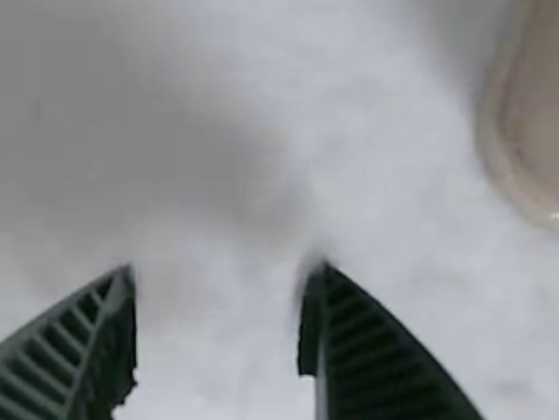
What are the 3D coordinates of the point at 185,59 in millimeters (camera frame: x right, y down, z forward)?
(-18, -28, 143)

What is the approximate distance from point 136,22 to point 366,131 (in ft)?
0.160

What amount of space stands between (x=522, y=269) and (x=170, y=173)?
0.231 ft

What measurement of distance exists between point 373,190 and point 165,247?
0.042 m

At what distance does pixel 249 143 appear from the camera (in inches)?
5.80

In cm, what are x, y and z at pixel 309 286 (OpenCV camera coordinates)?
(0.5, 1.2, 13.0)

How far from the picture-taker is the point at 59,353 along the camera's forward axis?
0.350ft

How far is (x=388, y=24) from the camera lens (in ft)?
0.480

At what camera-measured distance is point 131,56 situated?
5.55 inches

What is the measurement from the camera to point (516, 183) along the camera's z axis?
0.492 feet

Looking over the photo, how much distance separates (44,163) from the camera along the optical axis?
0.469 feet

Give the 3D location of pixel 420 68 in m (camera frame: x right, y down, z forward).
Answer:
(0.026, -0.027, 0.149)

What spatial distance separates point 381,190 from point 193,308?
0.043 meters

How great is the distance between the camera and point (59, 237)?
14.6cm

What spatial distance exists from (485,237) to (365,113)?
3.4 centimetres

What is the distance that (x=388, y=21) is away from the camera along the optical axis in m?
0.146

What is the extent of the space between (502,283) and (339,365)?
0.202ft

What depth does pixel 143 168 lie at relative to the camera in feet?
0.478
